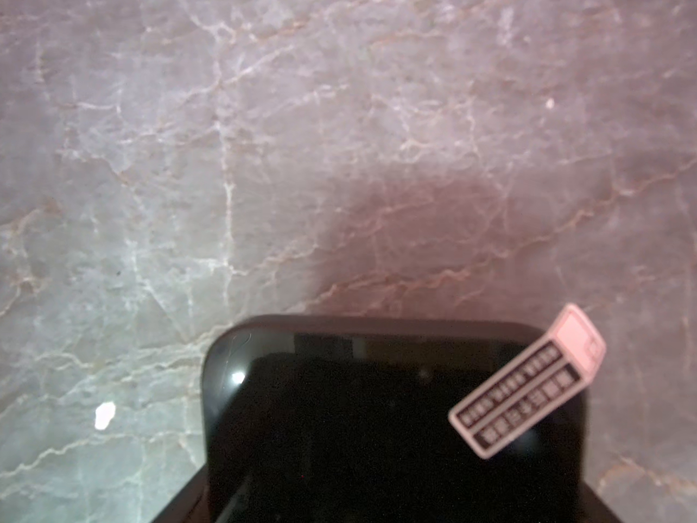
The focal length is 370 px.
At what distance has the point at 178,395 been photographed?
10.8 centimetres

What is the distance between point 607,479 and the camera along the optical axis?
92 millimetres

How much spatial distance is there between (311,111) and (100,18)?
0.231 feet

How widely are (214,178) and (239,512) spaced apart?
78 mm

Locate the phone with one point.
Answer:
[394, 444]

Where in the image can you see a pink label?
(530, 383)

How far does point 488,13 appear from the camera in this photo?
0.100 metres

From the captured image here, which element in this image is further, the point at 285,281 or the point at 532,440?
the point at 285,281

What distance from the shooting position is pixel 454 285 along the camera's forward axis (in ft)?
0.323

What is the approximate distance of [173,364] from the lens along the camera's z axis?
109mm

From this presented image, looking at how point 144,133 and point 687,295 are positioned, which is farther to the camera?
point 144,133

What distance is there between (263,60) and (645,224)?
11.5cm

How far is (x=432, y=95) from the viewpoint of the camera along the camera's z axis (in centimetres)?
10.1

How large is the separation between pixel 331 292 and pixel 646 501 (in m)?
0.097

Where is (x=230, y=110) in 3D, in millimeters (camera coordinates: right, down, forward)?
(-34, -41, 109)

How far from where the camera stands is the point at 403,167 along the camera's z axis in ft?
0.334

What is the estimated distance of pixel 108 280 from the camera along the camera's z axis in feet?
0.368

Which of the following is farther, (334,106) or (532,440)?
(334,106)

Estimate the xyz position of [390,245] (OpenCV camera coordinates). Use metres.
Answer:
(0.012, -0.004, 0.101)
